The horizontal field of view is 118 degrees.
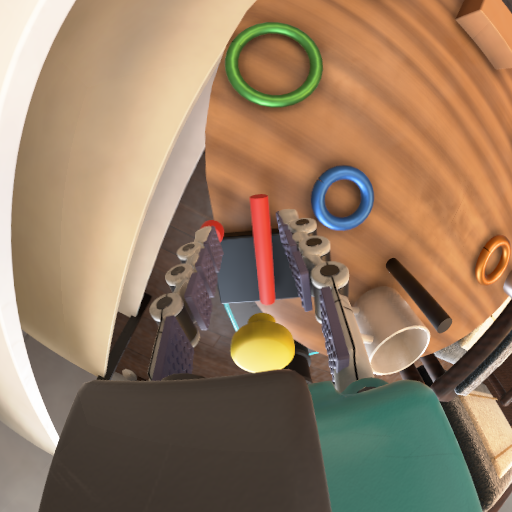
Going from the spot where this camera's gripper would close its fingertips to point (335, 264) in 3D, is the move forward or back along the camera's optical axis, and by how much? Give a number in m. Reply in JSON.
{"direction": "back", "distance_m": 0.055}

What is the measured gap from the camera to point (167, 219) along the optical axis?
0.926 m

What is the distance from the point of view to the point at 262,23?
171mm

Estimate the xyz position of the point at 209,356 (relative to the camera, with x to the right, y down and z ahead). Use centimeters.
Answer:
(-31.3, 67.7, 156.7)

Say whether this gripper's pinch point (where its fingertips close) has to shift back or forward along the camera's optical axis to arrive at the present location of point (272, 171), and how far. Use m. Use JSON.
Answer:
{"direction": "forward", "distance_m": 0.105}

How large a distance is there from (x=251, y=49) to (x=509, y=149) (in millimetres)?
409

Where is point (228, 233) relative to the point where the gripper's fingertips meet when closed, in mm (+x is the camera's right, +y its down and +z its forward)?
(-27, -20, 130)

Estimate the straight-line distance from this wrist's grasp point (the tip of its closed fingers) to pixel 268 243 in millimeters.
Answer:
104

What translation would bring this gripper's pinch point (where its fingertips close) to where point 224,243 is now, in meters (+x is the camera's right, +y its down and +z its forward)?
(-0.030, -0.008, 0.123)

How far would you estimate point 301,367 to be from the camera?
81.6 centimetres

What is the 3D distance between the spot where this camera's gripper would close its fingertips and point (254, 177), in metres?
0.134

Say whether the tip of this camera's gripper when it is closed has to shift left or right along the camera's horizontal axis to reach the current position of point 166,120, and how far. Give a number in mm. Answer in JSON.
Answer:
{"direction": "left", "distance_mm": 172}

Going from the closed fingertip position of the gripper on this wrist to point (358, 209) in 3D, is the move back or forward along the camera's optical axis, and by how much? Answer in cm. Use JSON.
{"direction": "forward", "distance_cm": 11.4}

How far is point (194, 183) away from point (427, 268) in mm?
988

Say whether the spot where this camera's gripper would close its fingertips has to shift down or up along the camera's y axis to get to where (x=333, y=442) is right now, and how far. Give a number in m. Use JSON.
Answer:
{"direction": "down", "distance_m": 0.035}

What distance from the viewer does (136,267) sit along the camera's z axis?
102.1 centimetres

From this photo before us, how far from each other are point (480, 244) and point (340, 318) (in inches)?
16.20

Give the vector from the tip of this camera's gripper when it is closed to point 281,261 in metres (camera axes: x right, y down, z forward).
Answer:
(0.033, 0.012, 0.133)

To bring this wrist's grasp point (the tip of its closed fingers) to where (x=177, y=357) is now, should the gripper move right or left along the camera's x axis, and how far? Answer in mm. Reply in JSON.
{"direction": "left", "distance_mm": 24}

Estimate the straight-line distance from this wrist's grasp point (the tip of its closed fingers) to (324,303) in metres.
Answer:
0.078
